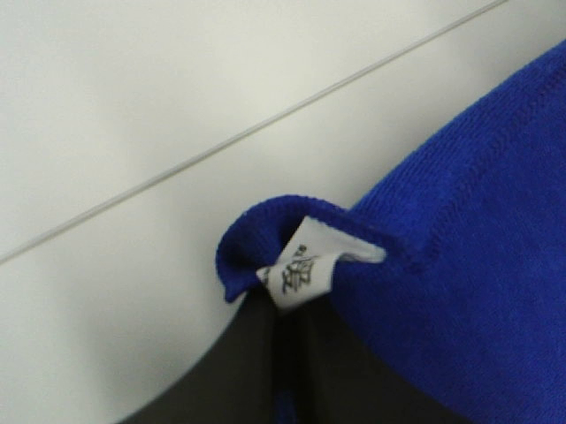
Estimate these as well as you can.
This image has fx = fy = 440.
- Is the gap between the camera and the point at (42,114) smaller than 0.1 metres?
- Nope.
- I'd like the distance from the camera to the point at (92,272). In metres, please.
- Roughly 0.224 metres.
- I'd like the distance from the camera to the point at (171,102). In metres, please.
- Roughly 0.261 metres.
- How far is the point at (152,276) from where the picture was taken? In metres, please.
- Roughly 0.224 metres.
- Which has the lower depth value, the point at (549,374) or the point at (427,123)?
- The point at (549,374).
- Give me the depth of the point at (172,126). In metres, please.
- Roughly 0.256 metres.
- How much is the distance from the point at (427,123) to the point at (152,276)? In metres, please.
- Roughly 0.179 metres.
